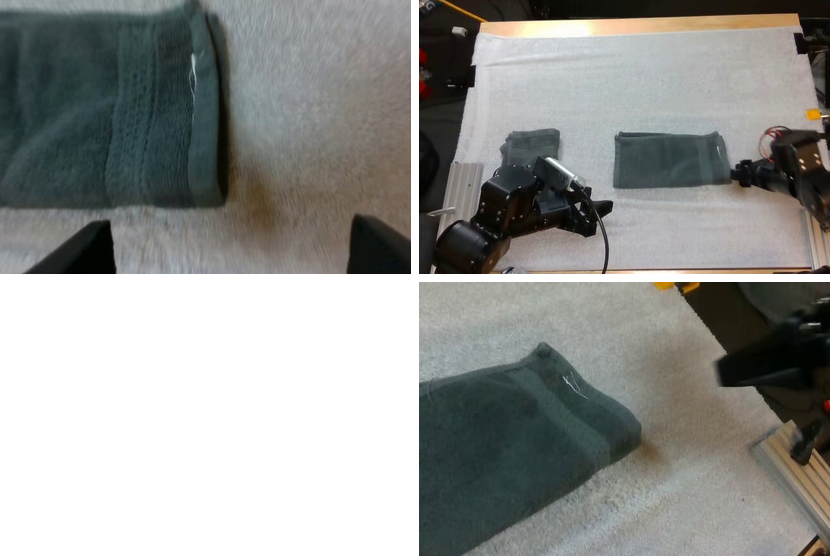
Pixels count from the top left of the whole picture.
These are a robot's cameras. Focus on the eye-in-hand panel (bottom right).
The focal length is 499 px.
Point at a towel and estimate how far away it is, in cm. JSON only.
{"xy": [460, 458], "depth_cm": 39.2}
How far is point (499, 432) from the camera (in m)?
0.420
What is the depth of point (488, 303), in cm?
48.2
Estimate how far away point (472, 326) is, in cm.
45.8
